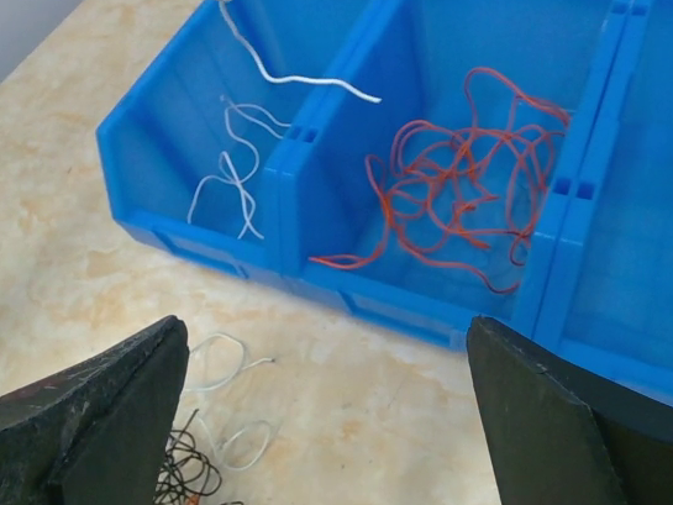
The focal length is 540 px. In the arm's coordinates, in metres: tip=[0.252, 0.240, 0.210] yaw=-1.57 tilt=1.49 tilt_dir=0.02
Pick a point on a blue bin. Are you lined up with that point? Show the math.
Blue bin: pixel (526, 22)
Spot straight below the gripper: (415, 481)
Error right in the image ~ 0.111 m
Error up in the image ~ 0.272 m
Image right, in the arm's axes = (cos(yaw), sin(yaw)) = (cos(-1.57), sin(-1.57)) = (0.001, -1.000)
Image up, in the arm's axes = (-sin(yaw), cos(yaw)) = (1.000, 0.001)
Move = error right * image right + error up * image up = 0.111 * (0.001, -1.000) + 0.272 * (1.000, 0.001) = (0.272, -0.111) m
New position = tip + move = (0.252, 0.240) + (0.272, -0.111) = (0.524, 0.129) m
Length of the move = sqrt(0.272**2 + (-0.111)**2) = 0.294 m
Lined up (within 0.02 m)? 0.294 >= 0.02, so no
